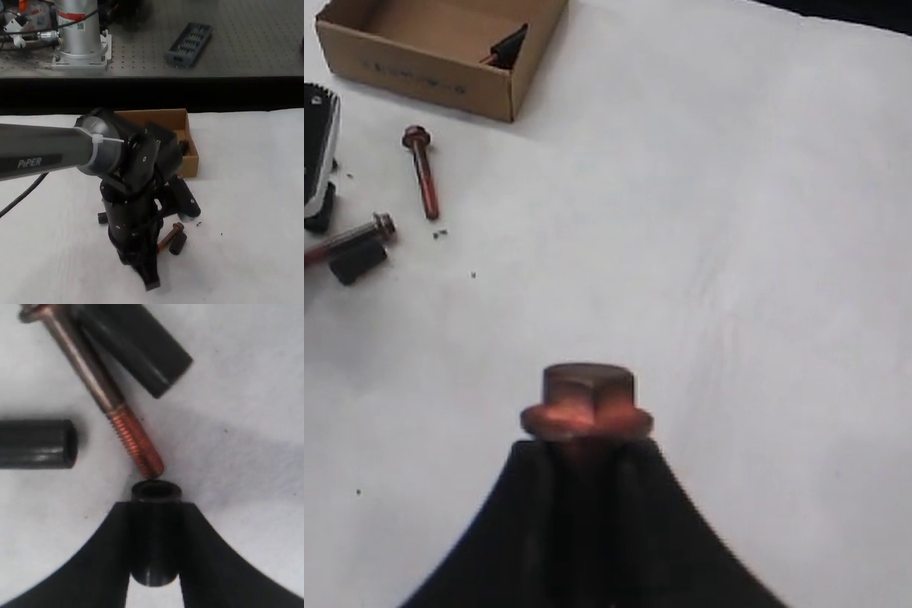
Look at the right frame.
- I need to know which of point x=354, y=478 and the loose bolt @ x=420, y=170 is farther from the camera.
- The loose bolt @ x=420, y=170 is further away.
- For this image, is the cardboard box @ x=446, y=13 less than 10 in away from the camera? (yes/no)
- No.
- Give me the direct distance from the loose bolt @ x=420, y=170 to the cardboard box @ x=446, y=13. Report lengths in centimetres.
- It comes to 16.2 cm.
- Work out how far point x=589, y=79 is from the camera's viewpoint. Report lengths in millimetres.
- Point x=589, y=79 sits about 567 mm away.
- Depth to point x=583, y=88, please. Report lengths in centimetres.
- Looks like 56.3 cm.
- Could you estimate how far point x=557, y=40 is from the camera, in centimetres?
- It's 58.3 cm away.
